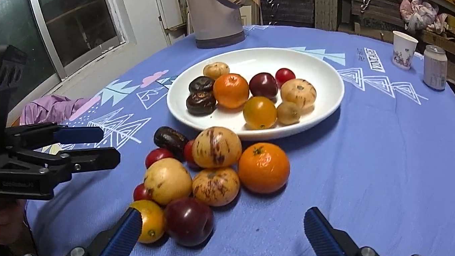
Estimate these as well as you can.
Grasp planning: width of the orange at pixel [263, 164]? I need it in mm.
approx. 45 mm
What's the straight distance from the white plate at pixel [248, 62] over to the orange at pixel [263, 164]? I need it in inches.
approx. 10.7 in
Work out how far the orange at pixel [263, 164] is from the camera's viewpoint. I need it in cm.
approx. 16.3 cm
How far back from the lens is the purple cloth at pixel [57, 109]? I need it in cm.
approx. 69.4 cm
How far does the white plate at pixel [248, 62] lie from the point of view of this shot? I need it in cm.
approx. 36.4 cm
